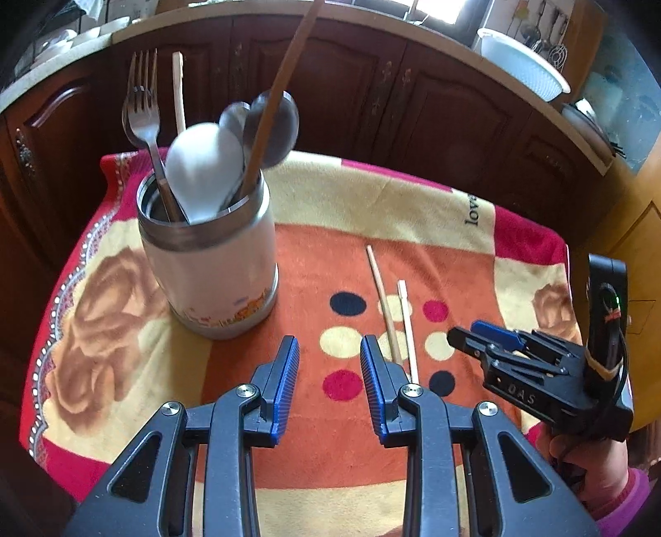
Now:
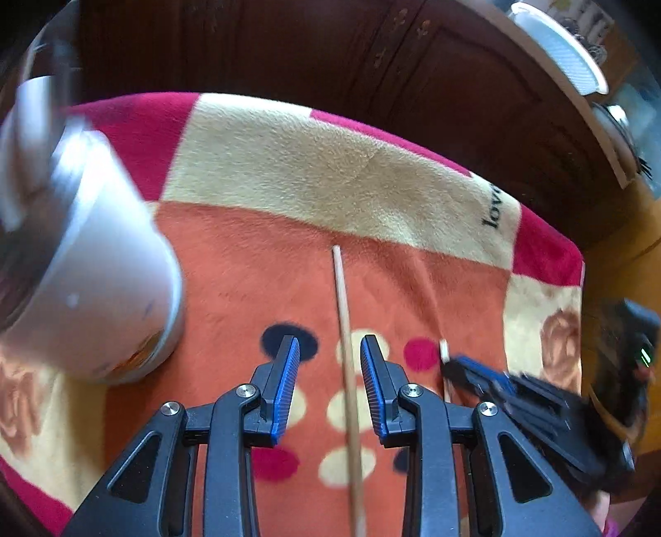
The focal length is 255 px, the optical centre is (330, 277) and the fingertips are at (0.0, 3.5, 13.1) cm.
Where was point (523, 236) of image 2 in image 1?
[501, 229]
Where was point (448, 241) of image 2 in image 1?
[442, 237]
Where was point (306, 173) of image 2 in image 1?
[344, 201]
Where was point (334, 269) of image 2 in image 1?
[369, 259]
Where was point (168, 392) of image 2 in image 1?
[264, 343]
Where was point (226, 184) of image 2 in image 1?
[294, 209]
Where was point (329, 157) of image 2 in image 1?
[356, 190]
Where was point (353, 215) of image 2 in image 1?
[377, 226]
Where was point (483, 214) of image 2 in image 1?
[465, 216]
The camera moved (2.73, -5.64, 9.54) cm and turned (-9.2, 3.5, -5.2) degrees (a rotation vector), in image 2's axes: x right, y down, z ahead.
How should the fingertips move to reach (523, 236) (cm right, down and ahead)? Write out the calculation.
Match in image 1: (501, 229)
Lens distortion: too large to triangulate
Depth by eye ≈ 23.3 cm
Right of the camera ≈ 22.6 cm
Down from the camera ≈ -4.9 cm
From the fingertips = (right, down, depth) - fingertips = (22.6, -4.9, 23.3) - (0.0, 3.5, 13.1) = (22.6, -8.4, 10.2) cm
Between the fingers? no
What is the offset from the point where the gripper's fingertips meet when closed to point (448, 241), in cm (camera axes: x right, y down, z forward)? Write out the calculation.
Match in image 1: (442, 237)
Lens distortion: small
Without the rotation = (442, 237) rotated by (9.2, -3.5, 5.2) degrees = (432, 205)
Disparity in y = 205 - 241 = -36 px
Pixels from centre = 205 - 277 = -72 px
Depth = (focal length * move down - pixels from centre * move ahead) / disparity = (255 * (-5.64) - (-72) * 9.54) / (-36) = (-1438.2 - (-686.88)) / (-36) = -751.32 / (-36) = 20.9 cm
Right of the camera ≈ 10.6 cm
Down from the camera ≈ -3.2 cm
From the fingertips = (right, down, depth) - fingertips = (10.6, -3.2, 20.9) - (0.0, 3.5, 13.1) = (10.6, -6.7, 7.8) cm
Between the fingers? no
